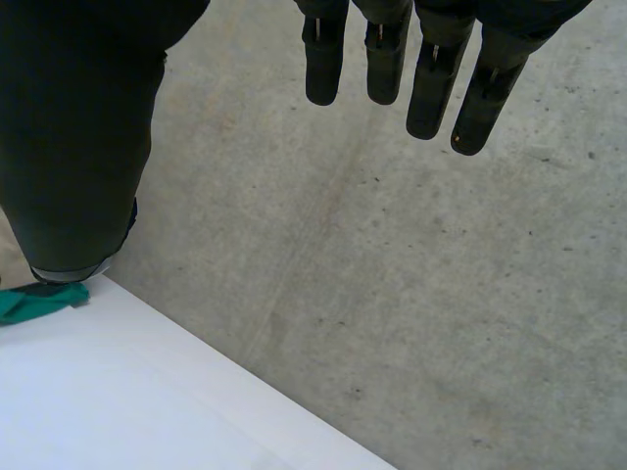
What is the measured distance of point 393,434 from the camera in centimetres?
64.6

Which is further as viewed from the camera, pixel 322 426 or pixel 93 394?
pixel 322 426

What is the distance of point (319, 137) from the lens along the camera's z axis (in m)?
0.734

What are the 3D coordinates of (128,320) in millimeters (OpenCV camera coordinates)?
(-326, 160, 690)

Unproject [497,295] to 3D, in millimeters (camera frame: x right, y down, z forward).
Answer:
(303, 103, 622)

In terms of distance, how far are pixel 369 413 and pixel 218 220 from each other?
1.495 ft

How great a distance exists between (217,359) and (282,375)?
0.404 feet

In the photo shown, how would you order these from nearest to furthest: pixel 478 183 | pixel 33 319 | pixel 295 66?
pixel 33 319
pixel 478 183
pixel 295 66

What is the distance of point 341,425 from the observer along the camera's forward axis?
67.2 centimetres

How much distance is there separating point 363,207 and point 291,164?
16.5 cm

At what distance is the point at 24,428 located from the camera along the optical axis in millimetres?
375

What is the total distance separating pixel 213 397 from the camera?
0.580m

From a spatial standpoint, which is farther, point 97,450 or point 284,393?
point 284,393

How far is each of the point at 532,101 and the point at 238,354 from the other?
2.253 feet

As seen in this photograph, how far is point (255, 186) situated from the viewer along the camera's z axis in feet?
2.498

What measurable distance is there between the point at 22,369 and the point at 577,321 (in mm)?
760

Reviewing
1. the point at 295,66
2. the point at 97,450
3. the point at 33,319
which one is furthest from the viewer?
the point at 295,66

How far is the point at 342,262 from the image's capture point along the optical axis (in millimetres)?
699

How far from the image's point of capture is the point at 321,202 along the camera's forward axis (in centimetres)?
72.0

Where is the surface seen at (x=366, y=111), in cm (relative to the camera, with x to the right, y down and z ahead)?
(10.5, -22.3, 71.3)

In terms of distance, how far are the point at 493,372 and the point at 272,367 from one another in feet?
1.240

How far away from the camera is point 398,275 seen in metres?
0.669
